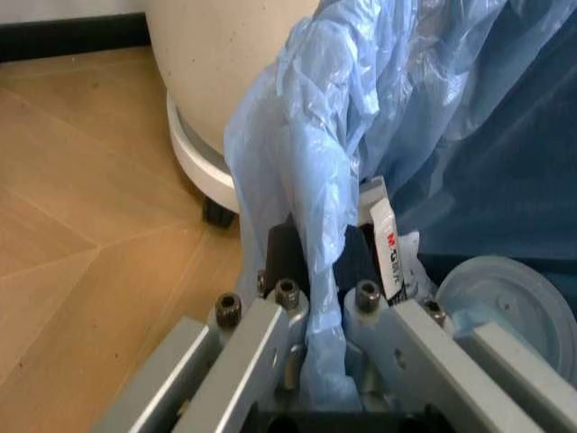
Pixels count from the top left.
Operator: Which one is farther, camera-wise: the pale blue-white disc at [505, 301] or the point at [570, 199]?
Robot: the pale blue-white disc at [505, 301]
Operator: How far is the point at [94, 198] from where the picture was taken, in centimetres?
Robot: approx. 52.3 centimetres
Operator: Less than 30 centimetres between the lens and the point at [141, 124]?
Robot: no
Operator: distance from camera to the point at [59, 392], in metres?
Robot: approx. 0.383 metres
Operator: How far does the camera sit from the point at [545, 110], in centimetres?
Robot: approx. 17.1 centimetres
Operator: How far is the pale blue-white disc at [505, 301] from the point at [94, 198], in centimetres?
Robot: approx. 60.1 centimetres
